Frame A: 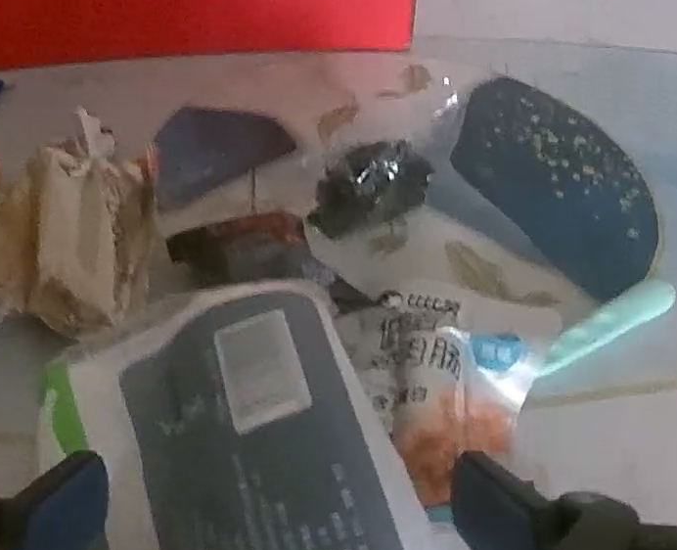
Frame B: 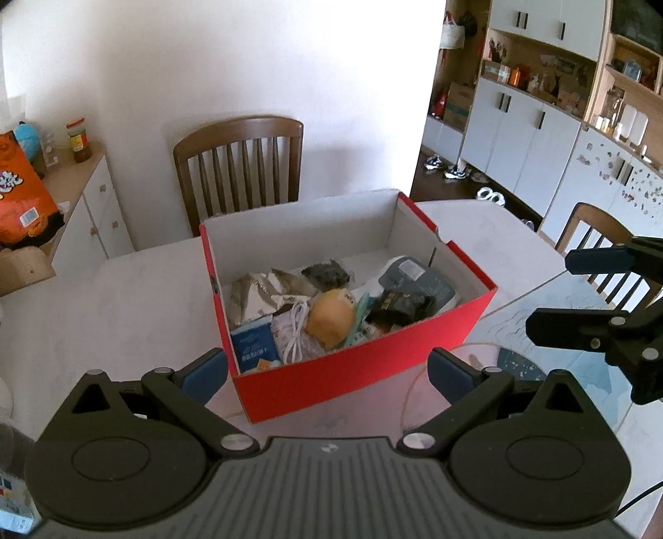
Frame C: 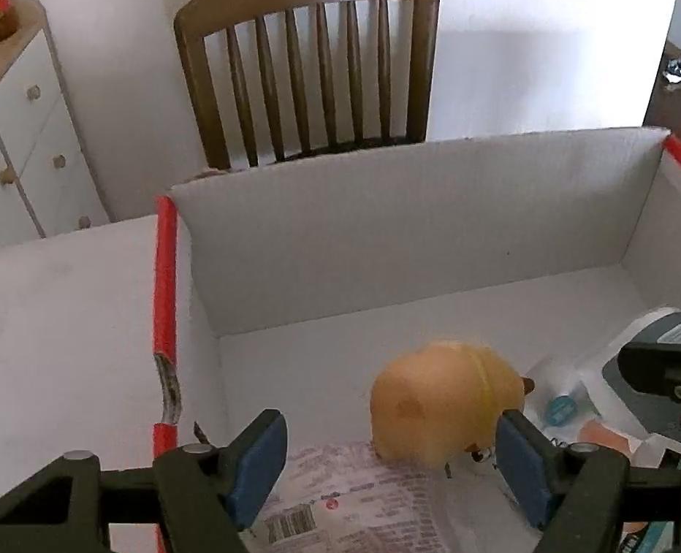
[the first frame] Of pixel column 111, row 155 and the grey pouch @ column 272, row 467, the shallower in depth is the grey pouch @ column 272, row 467.
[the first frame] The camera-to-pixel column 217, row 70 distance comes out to forty centimetres.
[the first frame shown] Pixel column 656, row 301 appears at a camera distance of twenty-seven centimetres.
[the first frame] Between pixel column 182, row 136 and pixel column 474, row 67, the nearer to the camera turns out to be pixel column 182, row 136.
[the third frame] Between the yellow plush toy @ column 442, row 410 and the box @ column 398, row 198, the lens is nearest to the yellow plush toy.
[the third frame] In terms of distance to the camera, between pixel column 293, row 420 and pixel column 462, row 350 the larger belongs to pixel column 293, row 420.
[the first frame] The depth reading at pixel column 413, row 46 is forty-four centimetres.
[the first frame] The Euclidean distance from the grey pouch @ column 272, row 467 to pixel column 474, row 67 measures thirty-three centimetres.
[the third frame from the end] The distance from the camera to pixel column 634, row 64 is forty-six centimetres.
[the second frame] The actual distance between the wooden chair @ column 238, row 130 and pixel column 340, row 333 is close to eighty-four centimetres.
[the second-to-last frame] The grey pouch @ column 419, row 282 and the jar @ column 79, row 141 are ninety-nine centimetres apart.
